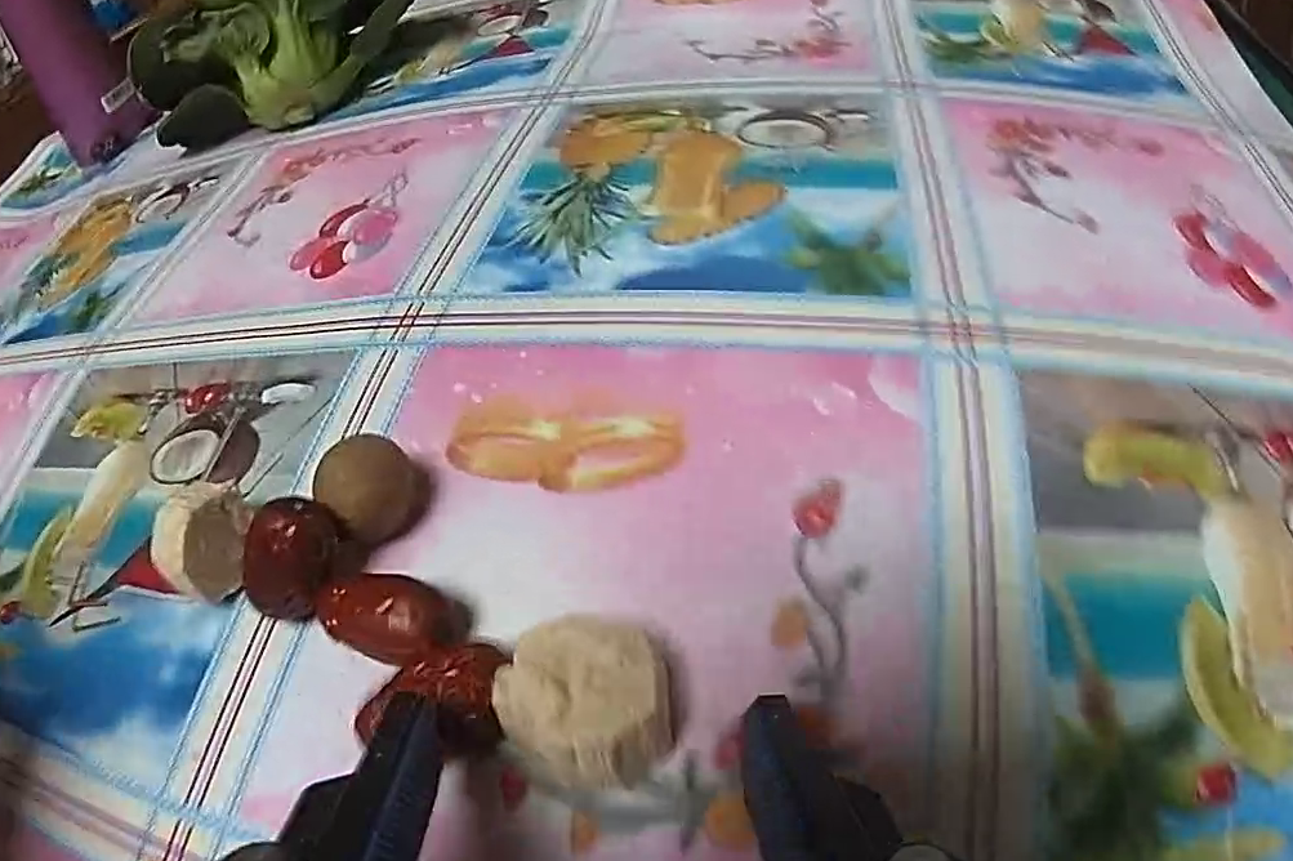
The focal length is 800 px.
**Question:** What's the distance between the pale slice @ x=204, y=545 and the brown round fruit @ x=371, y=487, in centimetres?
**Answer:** 3.9 centimetres

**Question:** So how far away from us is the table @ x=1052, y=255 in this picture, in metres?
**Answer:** 0.177 metres

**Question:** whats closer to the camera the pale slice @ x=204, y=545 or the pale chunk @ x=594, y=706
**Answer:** the pale chunk

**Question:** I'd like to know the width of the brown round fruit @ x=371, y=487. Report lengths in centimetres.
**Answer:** 2.3 centimetres

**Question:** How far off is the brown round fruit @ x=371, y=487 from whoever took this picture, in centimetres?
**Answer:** 15.2 centimetres

